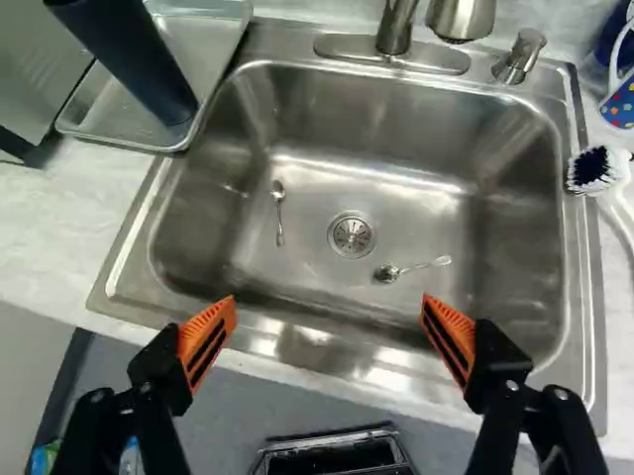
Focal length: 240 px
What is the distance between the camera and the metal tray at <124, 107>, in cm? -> Roughly 38.7 cm from the viewpoint.
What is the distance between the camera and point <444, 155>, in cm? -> Roughly 50.0 cm from the viewpoint.
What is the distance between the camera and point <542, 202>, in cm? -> Roughly 35.3 cm from the viewpoint.
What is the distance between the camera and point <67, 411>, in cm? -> Roughly 107.0 cm from the viewpoint.
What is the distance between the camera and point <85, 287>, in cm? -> Roughly 30.7 cm from the viewpoint.
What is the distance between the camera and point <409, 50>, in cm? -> Roughly 38.4 cm from the viewpoint.
